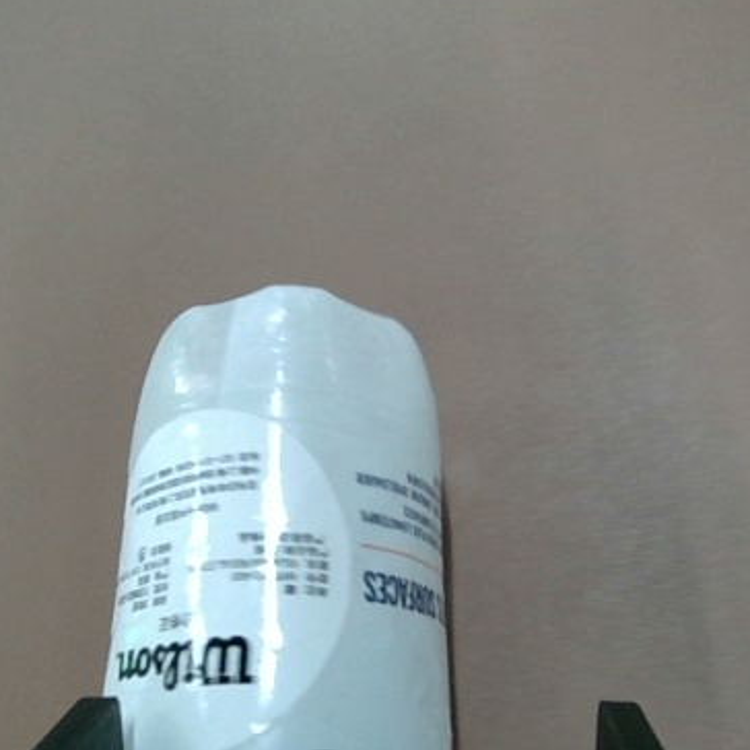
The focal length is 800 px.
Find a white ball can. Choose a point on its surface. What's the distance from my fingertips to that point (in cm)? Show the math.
Where the fingertips would meet: pixel (362, 747), depth: about 16.4 cm
White ball can: pixel (275, 678), depth: about 14.7 cm
Forward = object depth - fingertip depth = 14.7 - 16.4 = -1.7 cm
Right of the fingertips: about -1.5 cm
Down from the fingertips: about -1.9 cm
Distance = sqrt(forward^2 + right^2 + down^2) = sqrt((-1.7)^2 + (-1.5)^2 + (-1.9)^2) = 3.0 cm
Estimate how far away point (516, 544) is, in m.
0.210
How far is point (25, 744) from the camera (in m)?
0.218
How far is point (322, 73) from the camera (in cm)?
29.8
